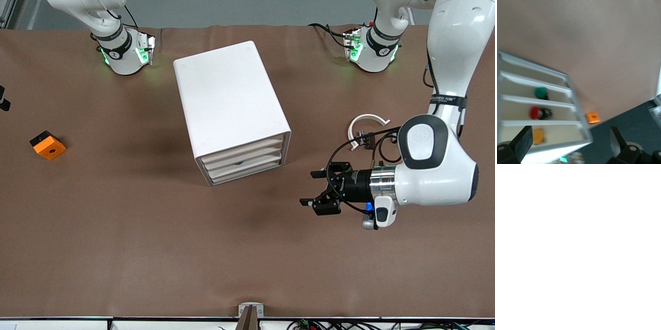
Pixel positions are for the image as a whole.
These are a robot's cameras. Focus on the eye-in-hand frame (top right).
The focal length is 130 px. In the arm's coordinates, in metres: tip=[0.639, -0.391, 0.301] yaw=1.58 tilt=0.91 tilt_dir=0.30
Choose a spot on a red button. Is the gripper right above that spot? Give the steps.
Red button: pixel (536, 112)
Going straight down, the gripper lands at: (532, 16)
Offset right in the image ≈ -0.075 m, after correcting for the viewing angle (in raw pixels, the point is right of the landing spot)
Offset up in the image ≈ -0.201 m
Image right, in the arm's axes = (cos(yaw), sin(yaw)) = (cos(1.58), sin(1.58)) = (-0.009, 1.000)
Image up, in the arm's axes = (-sin(yaw), cos(yaw)) = (-1.000, -0.009)
Move = offset right × image right + offset up × image up = -0.075 × (-0.009, 1.000) + (-0.201) × (-1.000, -0.009) = (0.202, -0.073) m
New position = tip + move = (0.639, -0.391) + (0.202, -0.073) = (0.841, -0.464) m
Distance to move = √(0.202² + (-0.073)²) = 0.215 m
Lined up (within 0.02 m)? 0.215 ≥ 0.02, so no
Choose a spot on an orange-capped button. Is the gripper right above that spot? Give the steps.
Orange-capped button: pixel (538, 136)
Going straight down, the gripper lands at: (532, 16)
Offset right in the image ≈ -0.085 m, after correcting for the viewing angle (in raw pixels, the point is right of the landing spot)
Offset up in the image ≈ -0.219 m
Image right, in the arm's axes = (cos(yaw), sin(yaw)) = (cos(1.58), sin(1.58)) = (-0.009, 1.000)
Image up, in the arm's axes = (-sin(yaw), cos(yaw)) = (-1.000, -0.009)
Move = offset right × image right + offset up × image up = -0.085 × (-0.009, 1.000) + (-0.219) × (-1.000, -0.009) = (0.220, -0.083) m
New position = tip + move = (0.639, -0.391) + (0.220, -0.083) = (0.859, -0.474) m
Distance to move = √(0.220² + (-0.083)²) = 0.235 m
Lined up (within 0.02 m)? 0.235 ≥ 0.02, so no
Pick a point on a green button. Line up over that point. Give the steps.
Green button: pixel (541, 92)
Going straight down, the gripper lands at: (532, 16)
Offset right in the image ≈ -0.047 m, after correcting for the viewing angle (in raw pixels, the point is right of the landing spot)
Offset up in the image ≈ -0.204 m
Image right, in the arm's axes = (cos(yaw), sin(yaw)) = (cos(1.58), sin(1.58)) = (-0.009, 1.000)
Image up, in the arm's axes = (-sin(yaw), cos(yaw)) = (-1.000, -0.009)
Move = offset right × image right + offset up × image up = -0.047 × (-0.009, 1.000) + (-0.204) × (-1.000, -0.009) = (0.204, -0.045) m
New position = tip + move = (0.639, -0.391) + (0.204, -0.045) = (0.843, -0.436) m
Distance to move = √(0.204² + (-0.045)²) = 0.209 m
Already lined up (within 0.02 m)? 0.209 ≥ 0.02, so no
